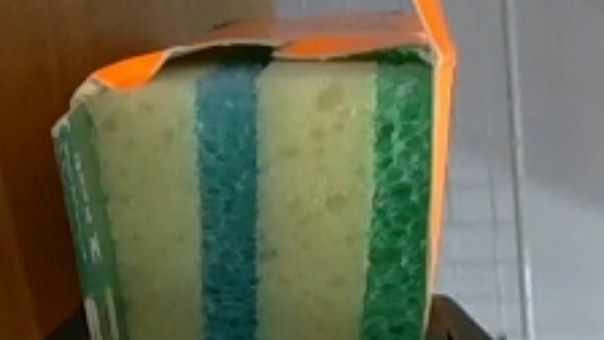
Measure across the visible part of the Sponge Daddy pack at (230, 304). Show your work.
Real span ≈ 4.0 cm
Endpoints: (89, 324), (429, 278)
Span in pixels = √((429 - 89)² + (324 - 278)²) = 343 px
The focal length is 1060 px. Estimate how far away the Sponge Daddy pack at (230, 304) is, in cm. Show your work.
Depth = focal length × real span / span in pixels = 1060 × 4.0 / 343 = 12.4 cm
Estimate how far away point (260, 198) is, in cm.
11.7
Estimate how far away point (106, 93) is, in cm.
11.4
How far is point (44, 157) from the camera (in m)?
0.173
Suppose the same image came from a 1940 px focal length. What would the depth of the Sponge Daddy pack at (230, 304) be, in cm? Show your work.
Depth = focal length × real span / span in pixels = 1940 × 4.0 / 343 = 22.6 cm
